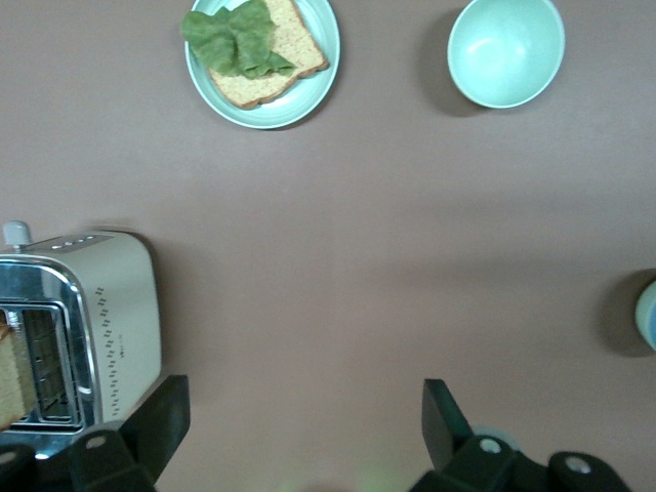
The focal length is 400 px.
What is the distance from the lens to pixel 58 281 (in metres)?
0.419

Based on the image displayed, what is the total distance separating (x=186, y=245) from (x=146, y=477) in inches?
21.17

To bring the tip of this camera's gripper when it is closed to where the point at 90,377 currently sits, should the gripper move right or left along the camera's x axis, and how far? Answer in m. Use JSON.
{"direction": "left", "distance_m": 0.262}

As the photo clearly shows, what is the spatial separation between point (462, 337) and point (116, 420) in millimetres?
485

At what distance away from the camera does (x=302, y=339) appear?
616mm

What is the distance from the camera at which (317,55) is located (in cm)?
50.5

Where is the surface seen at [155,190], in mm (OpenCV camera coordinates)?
(-256, -88, 575)

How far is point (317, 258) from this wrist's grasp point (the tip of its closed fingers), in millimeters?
426

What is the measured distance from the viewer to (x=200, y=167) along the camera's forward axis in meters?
0.565

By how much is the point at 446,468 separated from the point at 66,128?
65.7 centimetres

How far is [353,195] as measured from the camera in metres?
0.565

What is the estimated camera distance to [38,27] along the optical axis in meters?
0.533

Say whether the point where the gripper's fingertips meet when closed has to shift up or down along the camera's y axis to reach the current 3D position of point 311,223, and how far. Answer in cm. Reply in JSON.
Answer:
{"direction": "up", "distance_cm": 10.1}

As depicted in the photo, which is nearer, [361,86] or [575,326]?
[361,86]

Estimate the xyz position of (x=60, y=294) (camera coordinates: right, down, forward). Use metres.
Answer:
(-0.290, 0.047, 0.422)

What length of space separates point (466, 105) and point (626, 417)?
549mm

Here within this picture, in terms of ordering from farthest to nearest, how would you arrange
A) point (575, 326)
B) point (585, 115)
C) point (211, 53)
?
1. point (575, 326)
2. point (585, 115)
3. point (211, 53)

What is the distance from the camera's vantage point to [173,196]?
57.6cm

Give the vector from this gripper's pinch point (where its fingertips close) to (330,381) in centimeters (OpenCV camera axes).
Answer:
(0.9, 14.6, 46.6)

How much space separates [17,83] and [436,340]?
2.313 ft

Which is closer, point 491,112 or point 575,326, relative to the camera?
point 491,112

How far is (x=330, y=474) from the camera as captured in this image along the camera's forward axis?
0.667 metres

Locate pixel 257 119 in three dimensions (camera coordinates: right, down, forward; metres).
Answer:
(-0.099, -0.177, 0.536)

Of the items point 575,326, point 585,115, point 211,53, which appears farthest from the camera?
point 575,326

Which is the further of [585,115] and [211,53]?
[585,115]

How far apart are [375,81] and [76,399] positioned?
0.539m

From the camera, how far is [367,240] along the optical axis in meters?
0.578
